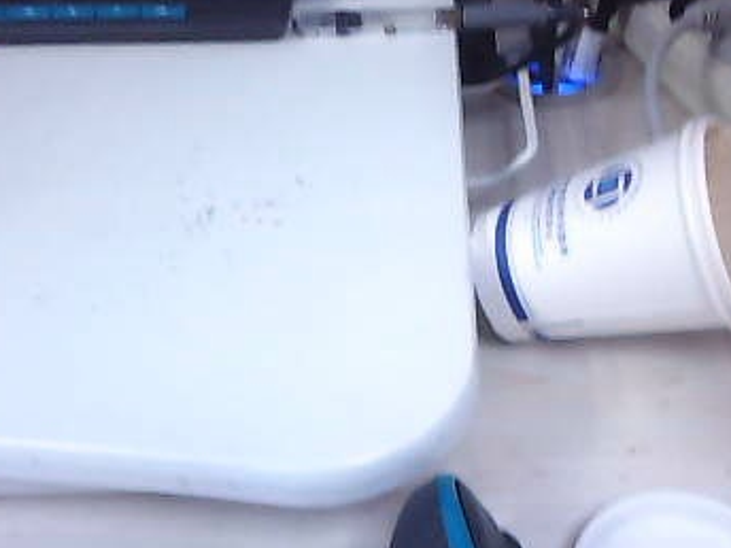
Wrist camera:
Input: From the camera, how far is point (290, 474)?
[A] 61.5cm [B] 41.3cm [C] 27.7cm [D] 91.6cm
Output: C
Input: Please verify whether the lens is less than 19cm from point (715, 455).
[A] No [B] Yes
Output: A
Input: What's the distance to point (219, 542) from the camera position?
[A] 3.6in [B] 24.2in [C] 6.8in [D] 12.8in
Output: D
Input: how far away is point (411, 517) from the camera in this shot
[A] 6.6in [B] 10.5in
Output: B
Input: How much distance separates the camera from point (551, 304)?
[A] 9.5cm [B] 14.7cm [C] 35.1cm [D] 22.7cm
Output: C
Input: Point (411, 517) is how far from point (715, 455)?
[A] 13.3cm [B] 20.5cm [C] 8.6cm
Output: A
